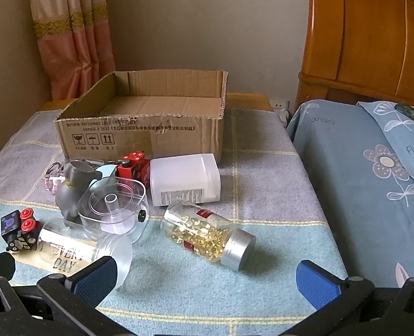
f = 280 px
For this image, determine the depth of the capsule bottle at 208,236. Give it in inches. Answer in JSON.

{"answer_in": 10.4}

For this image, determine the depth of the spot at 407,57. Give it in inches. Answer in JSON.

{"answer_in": 29.8}

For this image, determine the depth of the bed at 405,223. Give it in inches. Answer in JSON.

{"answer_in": 18.1}

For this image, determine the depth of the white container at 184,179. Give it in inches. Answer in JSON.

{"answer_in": 12.9}

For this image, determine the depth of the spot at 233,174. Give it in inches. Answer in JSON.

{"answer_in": 15.7}

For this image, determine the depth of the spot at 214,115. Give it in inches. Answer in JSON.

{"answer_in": 20.6}

